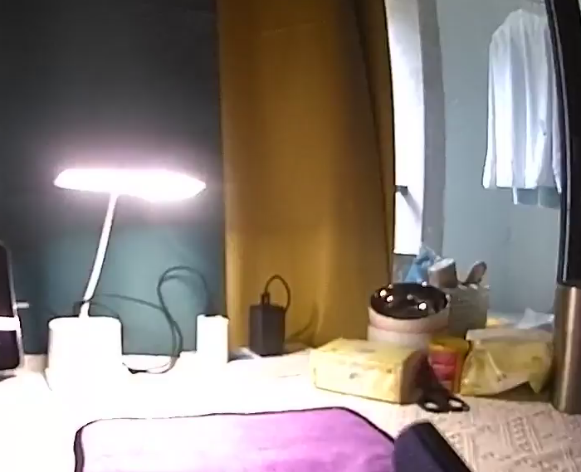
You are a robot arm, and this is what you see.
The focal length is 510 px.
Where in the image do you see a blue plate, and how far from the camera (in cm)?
I don't see a blue plate.
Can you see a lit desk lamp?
Yes
